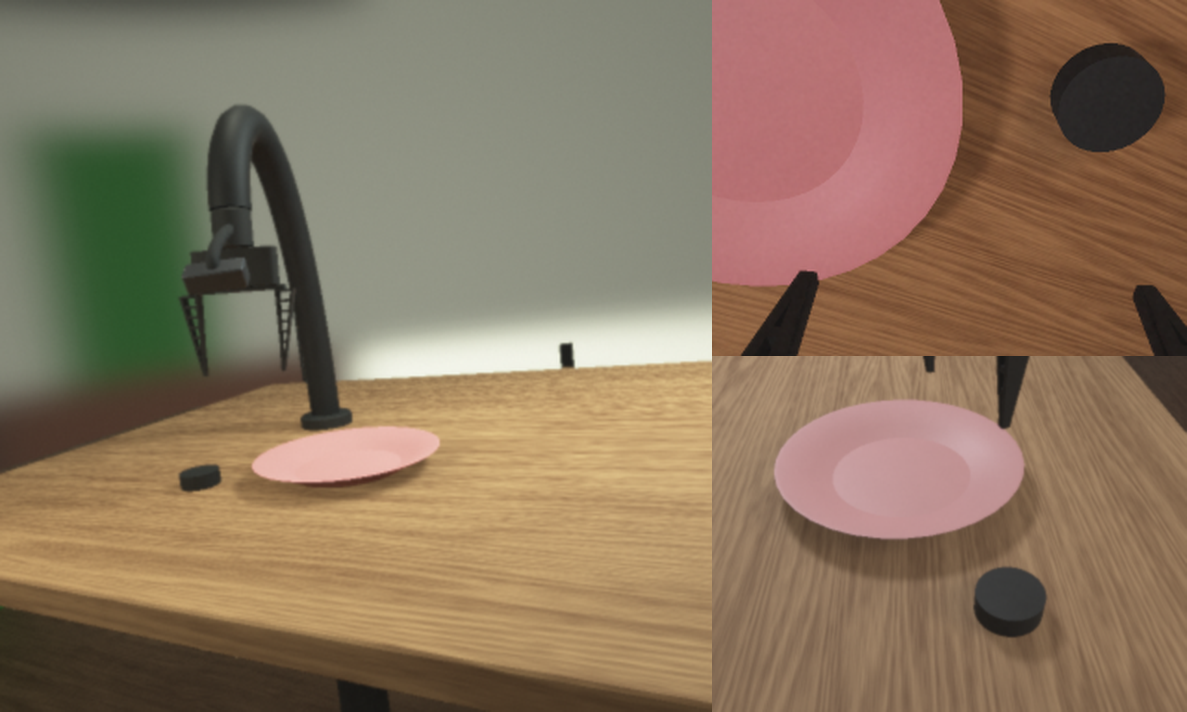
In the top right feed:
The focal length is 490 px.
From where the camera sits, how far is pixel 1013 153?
0.28 m

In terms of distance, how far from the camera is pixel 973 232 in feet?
1.02

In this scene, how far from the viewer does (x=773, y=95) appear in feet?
0.82

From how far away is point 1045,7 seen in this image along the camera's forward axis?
237mm

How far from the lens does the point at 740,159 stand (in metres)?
0.27

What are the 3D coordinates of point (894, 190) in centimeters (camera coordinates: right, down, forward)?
(-3.1, 0.7, 27.2)

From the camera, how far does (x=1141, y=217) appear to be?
1.015 ft

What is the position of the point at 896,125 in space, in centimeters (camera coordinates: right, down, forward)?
(-2.8, -2.7, 25.5)

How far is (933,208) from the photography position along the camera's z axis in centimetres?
29.9

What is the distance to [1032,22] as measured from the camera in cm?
24.0

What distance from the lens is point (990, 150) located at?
27.9 centimetres

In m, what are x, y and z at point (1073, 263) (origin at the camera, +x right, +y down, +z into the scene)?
(0.082, 0.056, 0.329)
